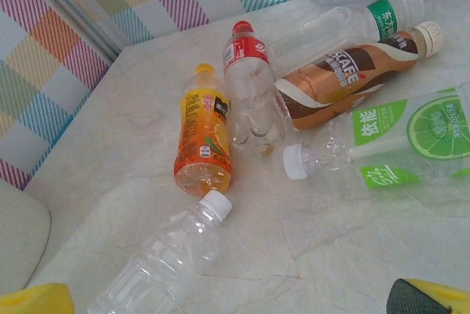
What's the camera depth reading for the orange juice bottle at pixel <202, 170>? 33.4cm
What's the grasp width for the brown coffee bottle at pixel <332, 85>? 4.7cm
length the brown coffee bottle at pixel <332, 85> please 16.3cm
Tell me how far it is between the orange juice bottle at pixel <202, 170> and the brown coffee bottle at pixel <332, 85>. 15.2cm
From the camera, how far is the brown coffee bottle at pixel <332, 85>? 30.0cm
